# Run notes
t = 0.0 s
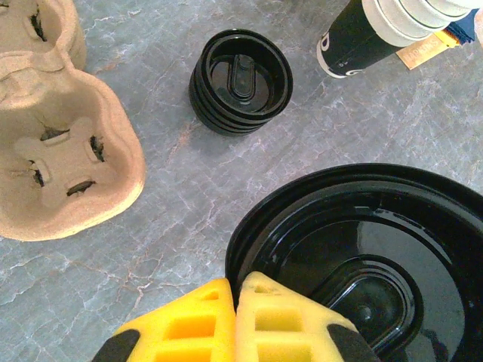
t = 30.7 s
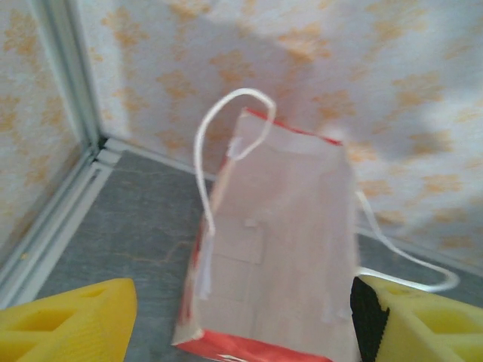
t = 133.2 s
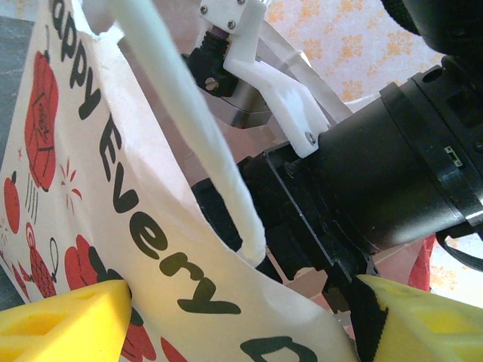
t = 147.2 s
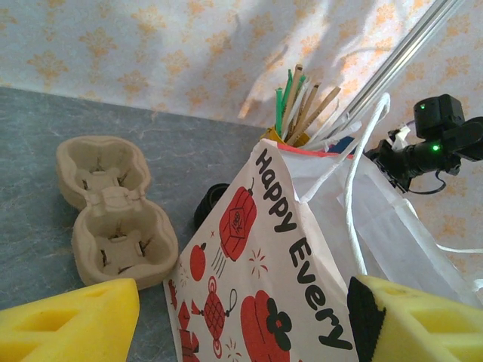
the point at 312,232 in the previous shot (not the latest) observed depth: 9.4 cm
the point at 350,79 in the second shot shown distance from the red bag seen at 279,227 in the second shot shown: 23.5 cm
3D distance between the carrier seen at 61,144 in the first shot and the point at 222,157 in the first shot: 15.0 cm
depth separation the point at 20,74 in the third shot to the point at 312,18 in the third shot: 28.4 cm
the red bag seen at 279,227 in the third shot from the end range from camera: 46.5 cm
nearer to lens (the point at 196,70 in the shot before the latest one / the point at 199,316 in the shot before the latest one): The point at 199,316 in the shot before the latest one
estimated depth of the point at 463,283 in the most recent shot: 21.1 cm
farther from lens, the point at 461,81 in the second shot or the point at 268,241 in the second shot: The point at 268,241 in the second shot
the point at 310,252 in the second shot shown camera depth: 32.7 cm
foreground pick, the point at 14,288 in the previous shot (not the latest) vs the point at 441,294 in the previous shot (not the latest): The point at 14,288 in the previous shot (not the latest)
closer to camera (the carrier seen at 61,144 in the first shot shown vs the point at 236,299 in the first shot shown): The point at 236,299 in the first shot shown
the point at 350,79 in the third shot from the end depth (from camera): 35.4 cm
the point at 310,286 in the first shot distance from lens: 10.1 cm
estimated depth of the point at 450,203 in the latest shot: 69.4 cm
